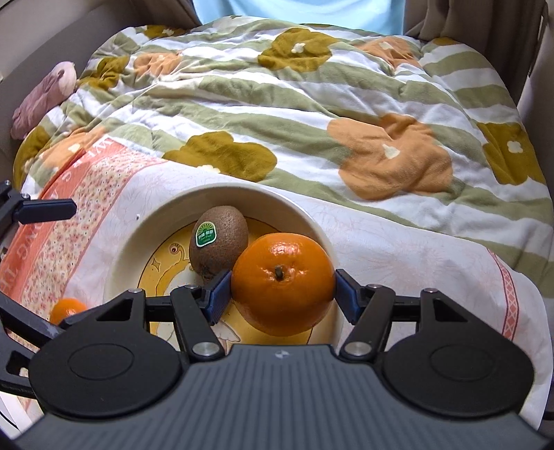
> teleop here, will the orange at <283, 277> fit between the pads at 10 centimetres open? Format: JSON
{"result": true}
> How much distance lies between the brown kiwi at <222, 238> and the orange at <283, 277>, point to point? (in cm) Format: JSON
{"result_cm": 8.4}
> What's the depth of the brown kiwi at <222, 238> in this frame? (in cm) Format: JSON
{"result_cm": 18.8}
